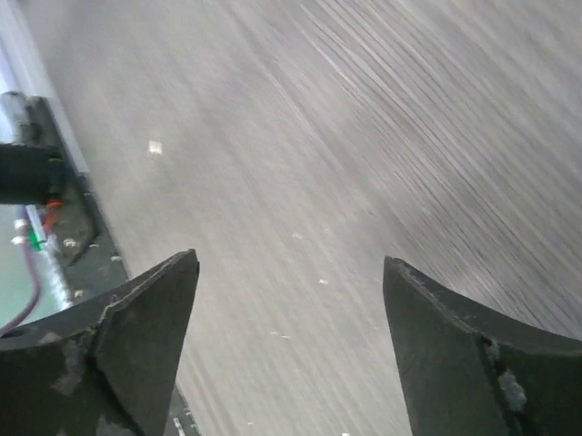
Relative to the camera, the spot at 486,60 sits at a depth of 195 millimeters.
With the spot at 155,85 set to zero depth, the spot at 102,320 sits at -261 millimeters.
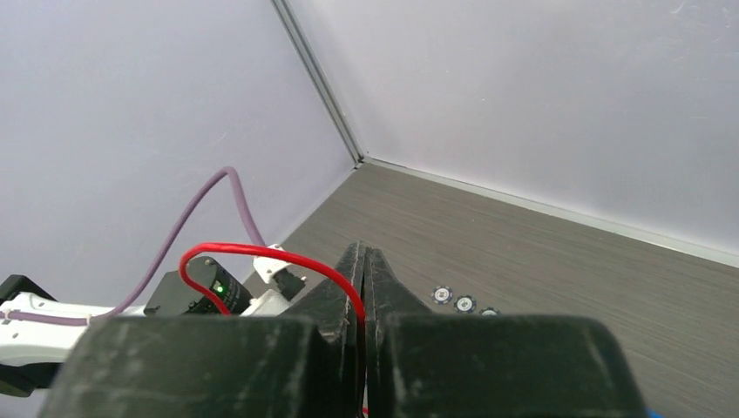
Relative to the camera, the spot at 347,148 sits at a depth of 1165 millimeters.
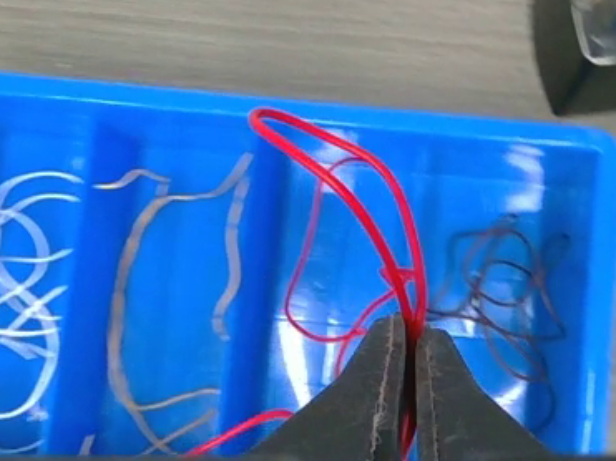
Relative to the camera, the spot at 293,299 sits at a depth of 408 millimeters.
